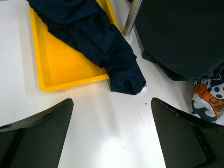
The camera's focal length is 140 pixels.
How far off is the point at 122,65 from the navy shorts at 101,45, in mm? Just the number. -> 80
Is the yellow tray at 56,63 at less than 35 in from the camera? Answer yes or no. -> Yes
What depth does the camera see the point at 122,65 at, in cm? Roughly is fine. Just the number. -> 35
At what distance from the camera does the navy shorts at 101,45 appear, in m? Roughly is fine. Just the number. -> 0.37
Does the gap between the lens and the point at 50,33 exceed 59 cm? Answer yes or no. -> No
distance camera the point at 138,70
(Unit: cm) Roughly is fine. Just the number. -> 36
